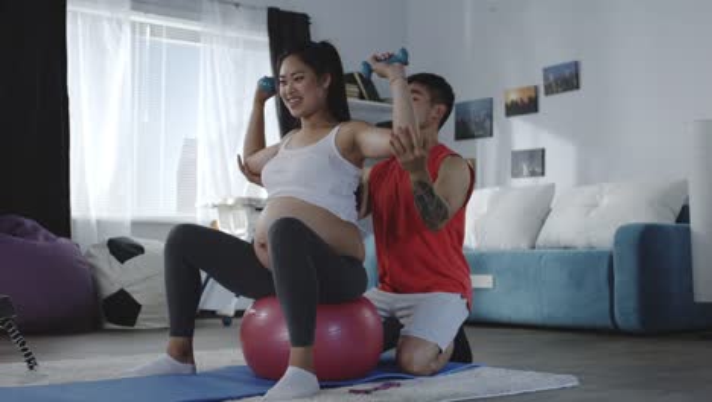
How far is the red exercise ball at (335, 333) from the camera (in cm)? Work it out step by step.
Endpoints: (240, 338), (383, 338)
Real size ≈ 33.5 cm
Size in the image = 383 − 240 = 143 px
Focal length ≈ 890 px
Distance = focal length × real size / size in the image = 890 × 33.5 / 143 = 208.5 cm
